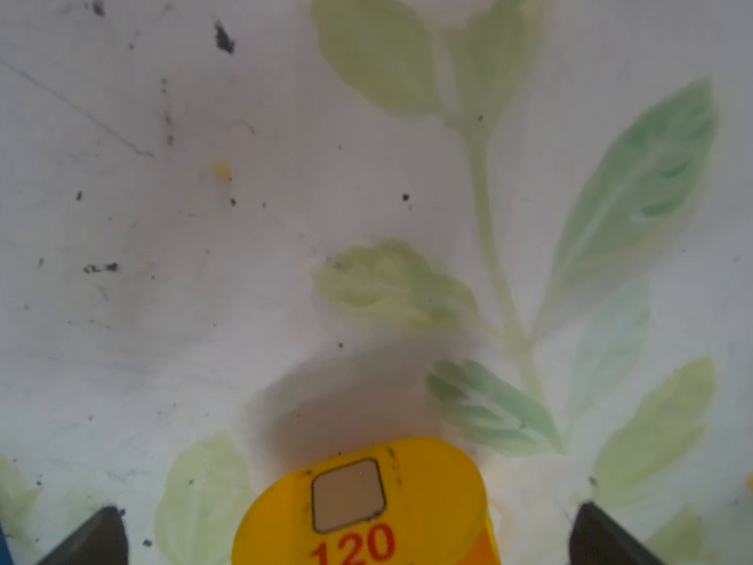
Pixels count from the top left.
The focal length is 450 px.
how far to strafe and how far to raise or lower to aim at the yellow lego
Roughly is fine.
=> 0 centimetres to the right, then 1 centimetre down
